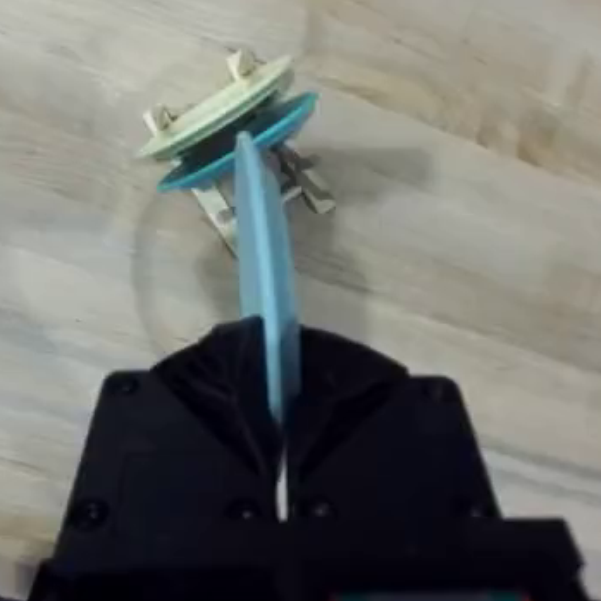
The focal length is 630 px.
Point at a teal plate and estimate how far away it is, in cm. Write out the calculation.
Pixel: (272, 123)
Edge pixels: (159, 190), (318, 97)
Apparent size = √((318 − 159)² + (190 − 97)²) = 184 px
Physical size ≈ 10.9 cm
Depth = focal length × physical size / apparent size = 630 × 10.9 / 184 = 37.3 cm
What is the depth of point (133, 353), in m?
0.473
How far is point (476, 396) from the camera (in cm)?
50.8
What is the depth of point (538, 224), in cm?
49.1
